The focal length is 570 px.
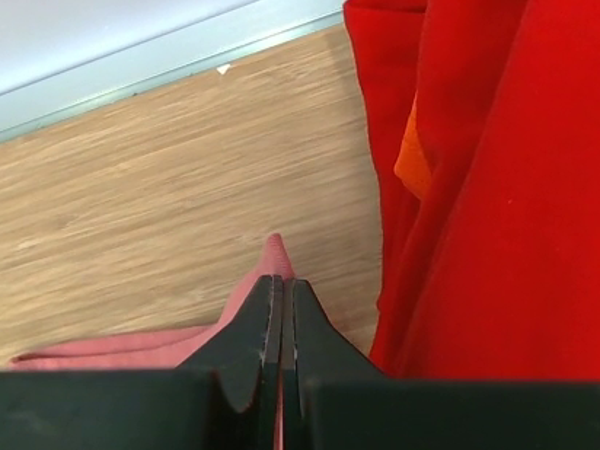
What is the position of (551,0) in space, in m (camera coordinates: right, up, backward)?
(0.047, 0.042, -0.107)

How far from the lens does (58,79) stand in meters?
0.309

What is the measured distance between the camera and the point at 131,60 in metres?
0.302

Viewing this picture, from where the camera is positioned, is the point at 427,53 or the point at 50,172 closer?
the point at 427,53

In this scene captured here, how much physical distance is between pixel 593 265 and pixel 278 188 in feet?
0.527

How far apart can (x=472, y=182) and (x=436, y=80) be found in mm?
38

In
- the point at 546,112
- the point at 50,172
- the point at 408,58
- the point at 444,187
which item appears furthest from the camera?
the point at 50,172

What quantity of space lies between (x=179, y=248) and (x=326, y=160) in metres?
0.076

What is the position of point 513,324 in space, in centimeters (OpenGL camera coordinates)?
(4.1, -1.9, -11.0)

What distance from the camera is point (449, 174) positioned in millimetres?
129

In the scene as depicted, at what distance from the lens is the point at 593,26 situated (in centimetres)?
10.5

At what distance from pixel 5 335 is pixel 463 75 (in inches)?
9.33

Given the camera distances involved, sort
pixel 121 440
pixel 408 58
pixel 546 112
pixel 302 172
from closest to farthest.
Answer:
1. pixel 121 440
2. pixel 546 112
3. pixel 408 58
4. pixel 302 172

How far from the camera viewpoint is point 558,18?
10.7cm

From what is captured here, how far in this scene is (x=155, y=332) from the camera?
24.9cm

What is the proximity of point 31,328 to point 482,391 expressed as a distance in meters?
0.270

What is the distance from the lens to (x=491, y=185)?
113 mm

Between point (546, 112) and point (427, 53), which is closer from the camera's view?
point (546, 112)

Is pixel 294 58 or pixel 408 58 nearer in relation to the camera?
pixel 408 58

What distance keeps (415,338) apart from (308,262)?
0.124m

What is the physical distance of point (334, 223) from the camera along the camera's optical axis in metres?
0.242

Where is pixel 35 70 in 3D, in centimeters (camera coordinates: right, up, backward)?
(-14.6, 8.5, -31.1)

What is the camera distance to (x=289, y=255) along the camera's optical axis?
0.799 ft
